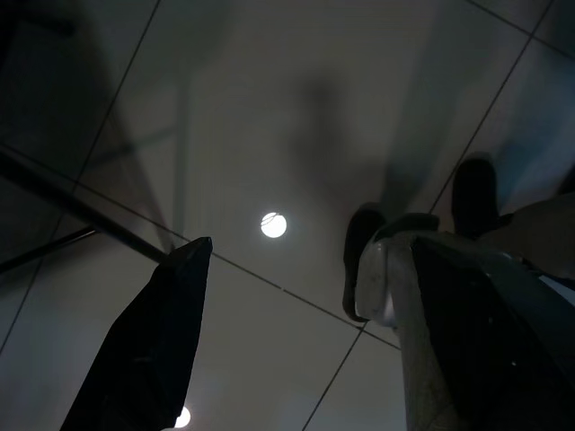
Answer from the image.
Find the depth of the point at 436,254.
Approx. 0.09 m

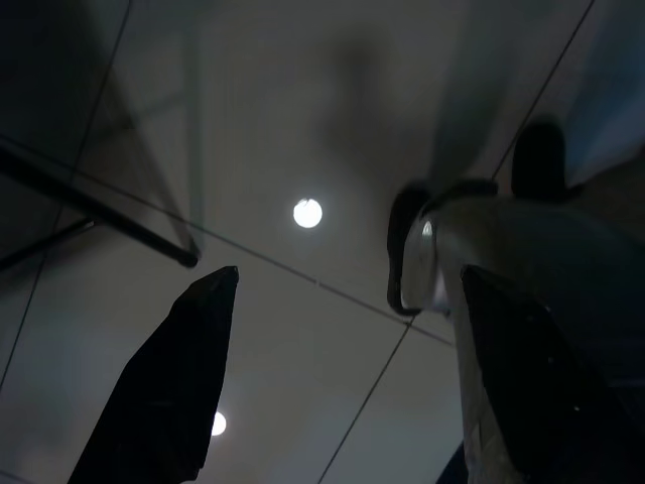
Find the depth of the point at 114,34.
Approx. 0.56 m

